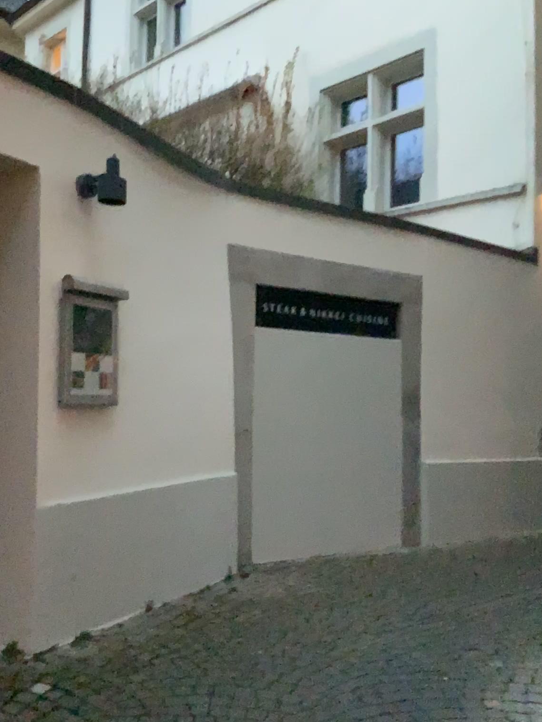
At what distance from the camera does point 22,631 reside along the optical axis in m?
3.25

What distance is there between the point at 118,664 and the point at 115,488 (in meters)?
0.86

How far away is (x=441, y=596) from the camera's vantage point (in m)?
4.41

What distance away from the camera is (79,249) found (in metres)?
3.55

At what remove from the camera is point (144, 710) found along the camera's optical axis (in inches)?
110

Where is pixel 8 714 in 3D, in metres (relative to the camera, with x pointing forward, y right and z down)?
(2.68, -0.92, 1.24)

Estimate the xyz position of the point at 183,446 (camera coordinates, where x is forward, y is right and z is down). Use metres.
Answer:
(4.36, -0.50, 0.49)

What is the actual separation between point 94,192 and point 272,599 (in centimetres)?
236

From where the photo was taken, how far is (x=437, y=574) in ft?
16.3

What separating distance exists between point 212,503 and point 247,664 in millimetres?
1424

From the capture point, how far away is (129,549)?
12.6ft

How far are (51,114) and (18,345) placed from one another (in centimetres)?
106

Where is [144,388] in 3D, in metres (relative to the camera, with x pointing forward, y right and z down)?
(4.05, -0.67, 0.15)

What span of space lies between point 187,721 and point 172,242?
8.50ft

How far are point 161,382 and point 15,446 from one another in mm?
1045

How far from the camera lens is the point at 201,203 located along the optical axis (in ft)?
15.3

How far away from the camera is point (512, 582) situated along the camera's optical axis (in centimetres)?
473

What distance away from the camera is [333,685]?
121 inches
